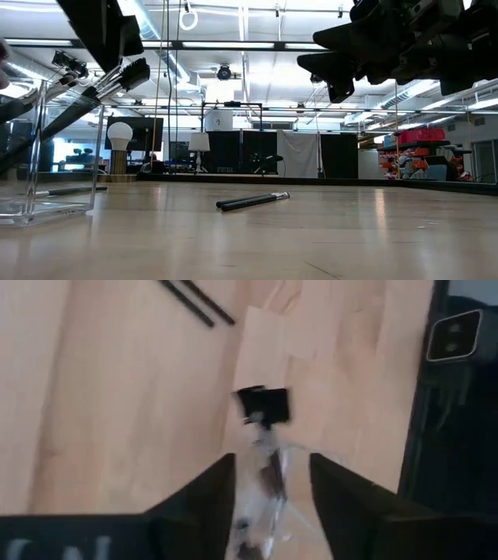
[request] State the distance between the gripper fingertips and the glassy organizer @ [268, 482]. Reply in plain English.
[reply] Around 0.128 metres, I'd say.
